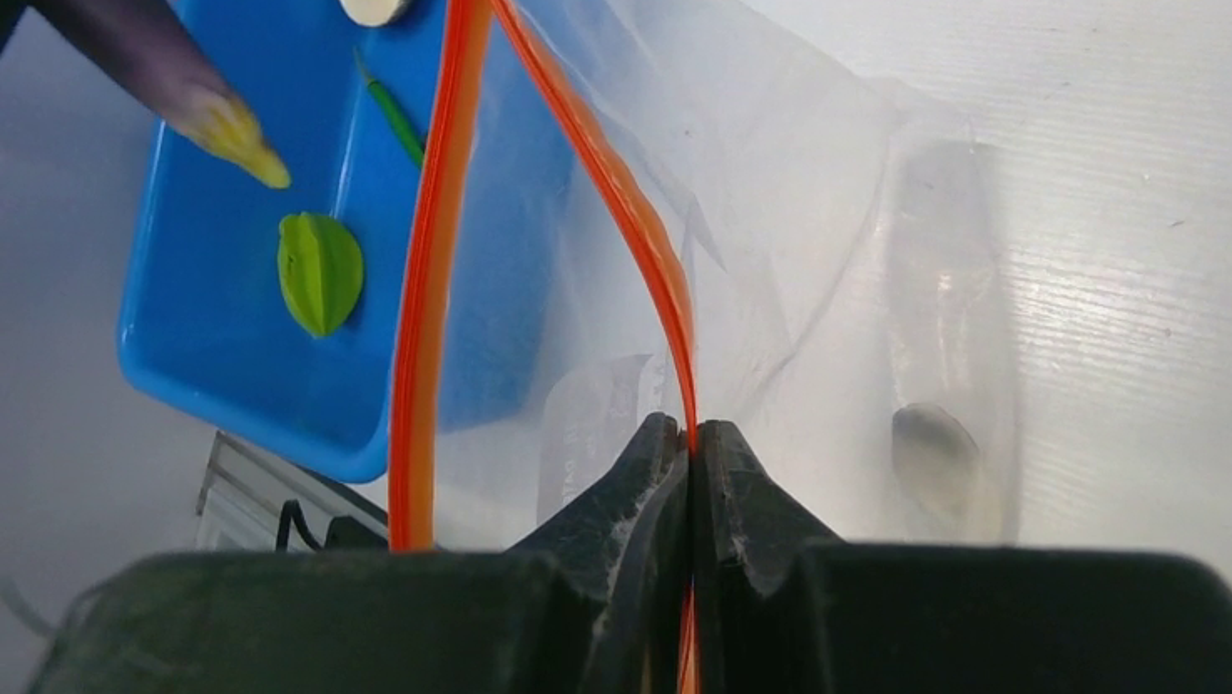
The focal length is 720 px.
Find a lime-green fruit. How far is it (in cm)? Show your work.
Position in the image: (316, 256)
Edge pixels: (320, 214), (320, 336)
Size in pixels = 336 - 214 = 122 px
Physical size ≈ 9.3 cm
Distance = focal length · physical size / size in pixels = 720 · 9.3 / 122 = 54.9 cm
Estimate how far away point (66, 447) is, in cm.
55.7
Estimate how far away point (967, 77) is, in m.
0.35
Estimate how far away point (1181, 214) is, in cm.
30.2
